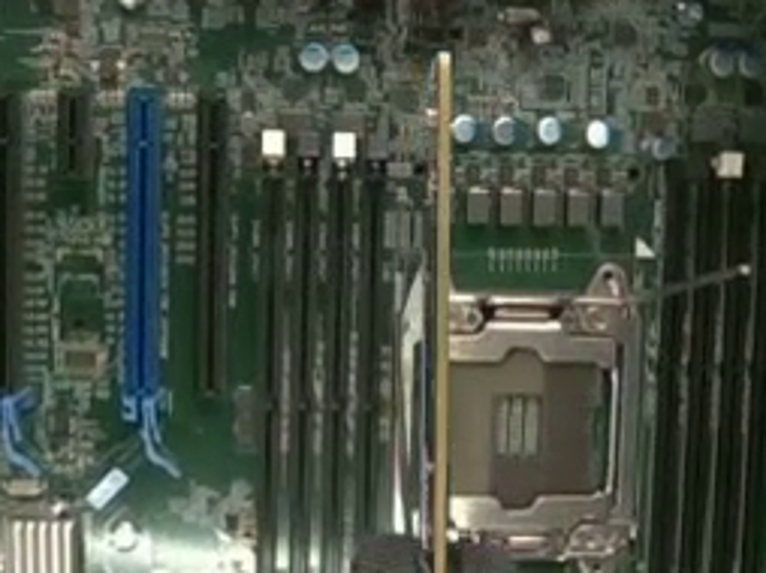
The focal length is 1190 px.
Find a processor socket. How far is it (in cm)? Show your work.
Position in the image: (544, 363)
Opposite edges: (544, 294), (544, 559)
Size in the image = 559 - 294 = 265 px
True size: about 8.4 cm
Depth = focal length * true size / size in the image = 1190 * 8.4 / 265 = 37.7 cm
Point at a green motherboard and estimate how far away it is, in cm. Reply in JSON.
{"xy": [173, 152], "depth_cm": 36.0}
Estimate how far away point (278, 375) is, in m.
0.364
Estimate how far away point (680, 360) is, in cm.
37.3
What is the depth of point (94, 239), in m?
0.360
